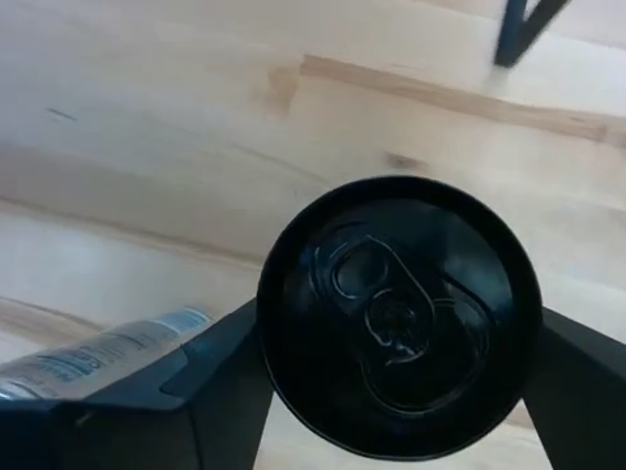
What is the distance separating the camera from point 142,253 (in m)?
0.24

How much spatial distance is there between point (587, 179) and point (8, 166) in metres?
0.32

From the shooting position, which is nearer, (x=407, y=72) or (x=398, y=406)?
(x=398, y=406)

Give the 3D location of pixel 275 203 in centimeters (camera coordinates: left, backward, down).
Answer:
(2.0, -23.4, -1.7)

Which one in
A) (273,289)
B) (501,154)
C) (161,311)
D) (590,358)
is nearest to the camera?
(590,358)

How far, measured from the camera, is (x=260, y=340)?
0.282 feet

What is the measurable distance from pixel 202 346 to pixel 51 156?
22.5 centimetres

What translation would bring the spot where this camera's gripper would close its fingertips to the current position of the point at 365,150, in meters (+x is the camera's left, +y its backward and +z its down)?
(-0.008, -0.120, -0.066)

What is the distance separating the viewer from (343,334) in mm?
84

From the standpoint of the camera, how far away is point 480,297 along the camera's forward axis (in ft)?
0.27

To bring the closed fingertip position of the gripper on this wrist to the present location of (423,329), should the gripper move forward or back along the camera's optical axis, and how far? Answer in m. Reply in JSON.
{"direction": "back", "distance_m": 0.026}

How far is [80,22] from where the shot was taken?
250 millimetres

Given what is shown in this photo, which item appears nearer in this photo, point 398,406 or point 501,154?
point 398,406

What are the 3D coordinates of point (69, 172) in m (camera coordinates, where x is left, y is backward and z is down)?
(0.135, -0.250, -0.035)

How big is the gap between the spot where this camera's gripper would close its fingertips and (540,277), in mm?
148

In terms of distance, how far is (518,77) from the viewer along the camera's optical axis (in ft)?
0.71

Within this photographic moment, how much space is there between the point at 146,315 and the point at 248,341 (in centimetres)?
18.2

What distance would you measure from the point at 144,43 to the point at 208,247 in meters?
0.12

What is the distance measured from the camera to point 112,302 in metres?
0.25

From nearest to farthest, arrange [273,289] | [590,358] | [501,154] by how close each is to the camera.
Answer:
[590,358] → [273,289] → [501,154]

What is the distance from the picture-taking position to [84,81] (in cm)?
24.9

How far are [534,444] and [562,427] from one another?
173mm

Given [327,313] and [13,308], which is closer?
[327,313]

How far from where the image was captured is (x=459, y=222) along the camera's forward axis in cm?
8.5

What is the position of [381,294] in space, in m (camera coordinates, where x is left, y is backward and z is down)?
(-0.014, -0.083, 0.012)

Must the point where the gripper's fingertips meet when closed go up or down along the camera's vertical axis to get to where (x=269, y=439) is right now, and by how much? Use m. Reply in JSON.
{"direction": "down", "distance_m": 0.093}

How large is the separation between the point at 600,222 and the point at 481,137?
0.08 meters
